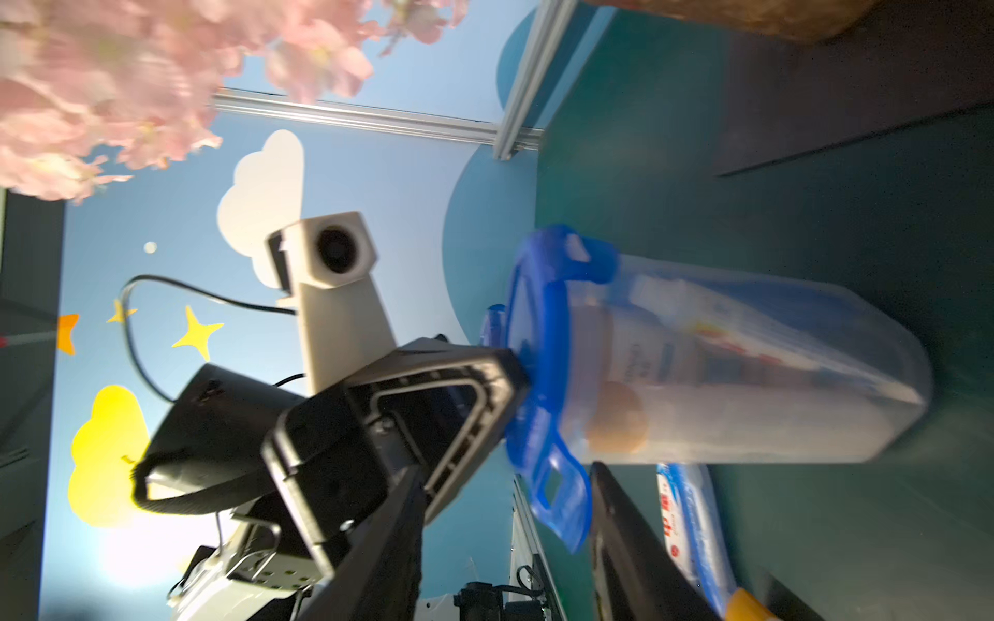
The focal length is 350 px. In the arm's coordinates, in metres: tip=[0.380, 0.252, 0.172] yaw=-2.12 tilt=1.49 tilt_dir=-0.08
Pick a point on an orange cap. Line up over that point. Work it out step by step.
Orange cap: pixel (619, 417)
Spot straight below the gripper: (961, 508)
Gap right in the picture ≈ 0.003 m
Gap up in the picture ≈ 0.020 m
Picture right, in the arm's axes = (cos(yaw), sin(yaw)) = (cos(-2.12), sin(-2.12)) = (-0.522, -0.853)
Picture up, in the arm's axes = (-sin(yaw), cos(yaw)) = (0.853, -0.522)
Move = gap right * picture right + gap up * picture up = 0.003 * (-0.522, -0.853) + 0.020 * (0.853, -0.522) = (0.015, -0.013) m
Goal = tip + move = (0.380, 0.252) + (0.015, -0.013) = (0.395, 0.239) m
Length of the move = sqrt(0.015^2 + (-0.013)^2) = 0.01985 m
Lined up to begin with (within 0.02 m)? 0.01985 < 0.02, so yes
